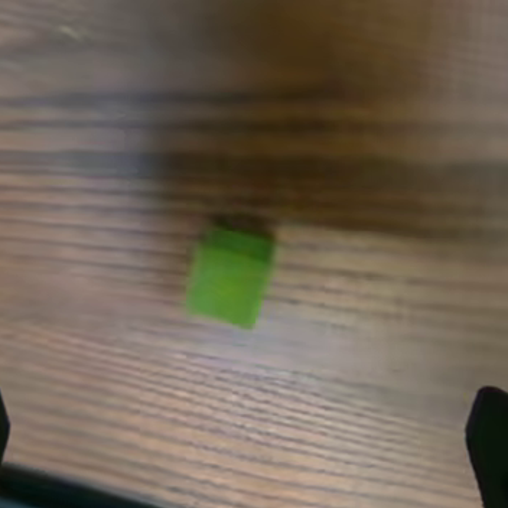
Prompt: What's the actual width across the green cube? Reply in plain English.
Response: I'd say 2.5 cm.

Prompt: Tell me the distance from the viewpoint to the green cube. Reply in plain English.
Response: 15.8 cm or so.

